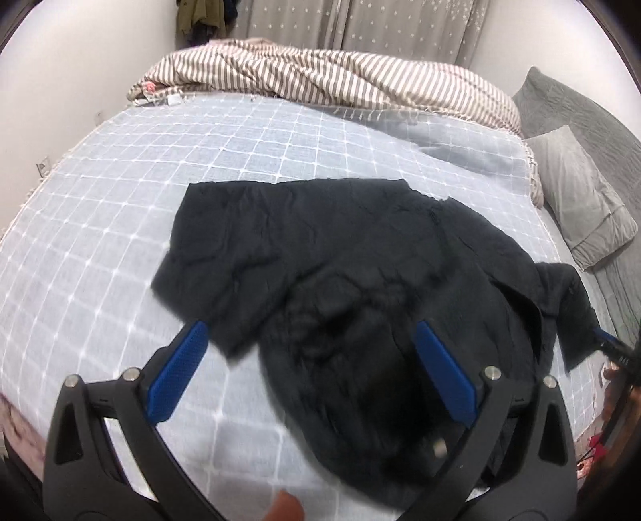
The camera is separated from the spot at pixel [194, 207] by 299 mm.
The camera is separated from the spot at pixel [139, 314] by 249 mm.
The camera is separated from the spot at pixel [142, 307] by 255 mm.
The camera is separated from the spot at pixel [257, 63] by 619 mm.
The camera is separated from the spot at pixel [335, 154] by 549 mm.
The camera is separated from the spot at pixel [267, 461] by 182 mm.
